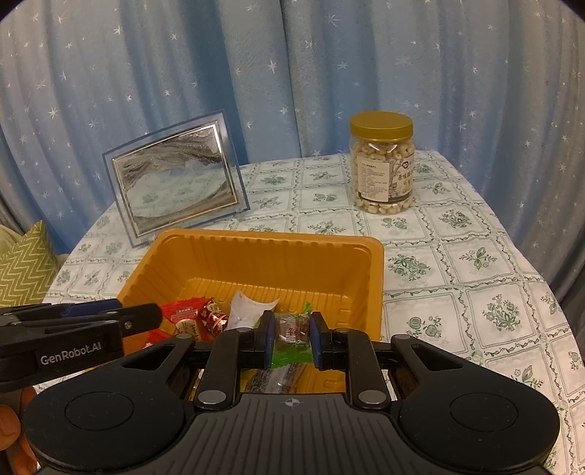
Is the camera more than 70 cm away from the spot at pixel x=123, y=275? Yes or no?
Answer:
no
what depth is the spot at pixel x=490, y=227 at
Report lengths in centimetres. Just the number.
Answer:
33.2
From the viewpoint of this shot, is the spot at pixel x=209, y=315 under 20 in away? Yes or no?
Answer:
yes
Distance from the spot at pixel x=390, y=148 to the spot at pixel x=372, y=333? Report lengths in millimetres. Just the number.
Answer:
256
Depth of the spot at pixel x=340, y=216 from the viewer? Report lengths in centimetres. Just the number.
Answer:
40.9
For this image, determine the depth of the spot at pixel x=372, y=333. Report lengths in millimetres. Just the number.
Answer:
193
